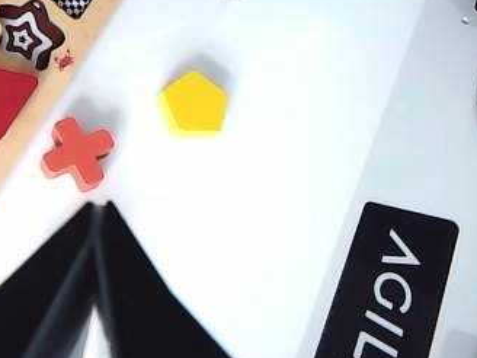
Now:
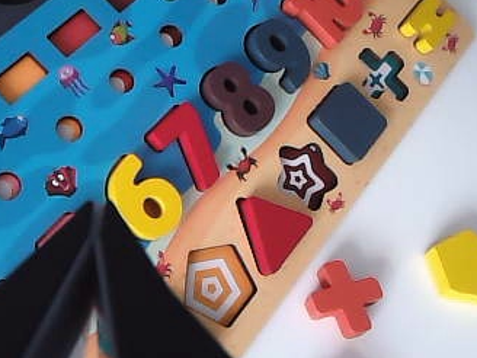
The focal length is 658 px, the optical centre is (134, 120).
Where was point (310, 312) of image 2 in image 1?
[44, 173]
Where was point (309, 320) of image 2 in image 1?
[43, 181]
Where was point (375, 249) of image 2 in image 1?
[108, 101]
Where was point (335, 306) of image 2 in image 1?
[68, 163]
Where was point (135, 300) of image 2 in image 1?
on the gripper
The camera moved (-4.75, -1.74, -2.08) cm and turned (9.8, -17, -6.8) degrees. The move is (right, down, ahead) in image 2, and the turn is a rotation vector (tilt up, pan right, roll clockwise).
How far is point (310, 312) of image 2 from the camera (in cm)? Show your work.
Same point in image 1: (44, 173)
Lens distortion: small
With the camera's turn undone = (44, 173) rotated by (-9.8, 17, 6.8) degrees = (228, 290)
Parallax in x = 228 - 310 = -82 px
Pixels from centre = 228 - 134 = 94 px
Depth = (focal length * move right - pixels from centre * move ahead) / parallax = (658 * (-4.75) - 94 * (-2.08)) / (-82) = (-3125.5 - (-195.52)) / (-82) = -2929.98 / (-82) = 35.7 cm
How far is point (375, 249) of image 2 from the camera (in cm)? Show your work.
Same point in image 1: (108, 101)
Lens distortion: small
With the camera's turn undone = (108, 101) rotated by (-9.8, 17, 6.8) degrees = (303, 225)
Parallax in x = 303 - 375 = -72 px
Pixels from centre = 303 - 134 = 169 px
Depth = (focal length * move right - pixels from centre * move ahead) / parallax = (658 * (-4.75) - 169 * (-2.08)) / (-72) = (-3125.5 - (-351.52)) / (-72) = -2773.98 / (-72) = 38.5 cm
